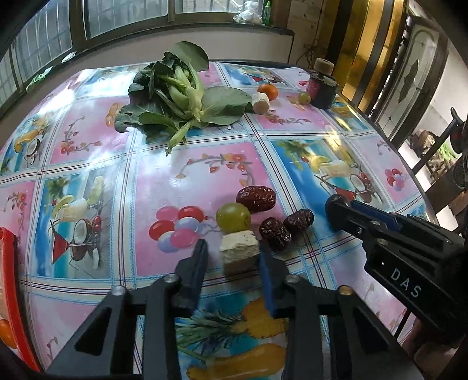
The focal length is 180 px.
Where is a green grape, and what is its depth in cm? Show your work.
Position in the image: (233, 217)
Edges: (216, 221), (250, 213)
Size in pixels = sqrt((250 - 216)^2 + (221 - 213)^2) = 35 px
True size: about 2.4 cm
Depth = focal length * true size / size in pixels = 180 * 2.4 / 35 = 12.3 cm
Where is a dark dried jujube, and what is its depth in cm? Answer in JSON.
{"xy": [273, 231], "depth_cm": 12.0}
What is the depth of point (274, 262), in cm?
9.0
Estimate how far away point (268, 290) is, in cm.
7.4
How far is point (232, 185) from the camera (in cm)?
15.4
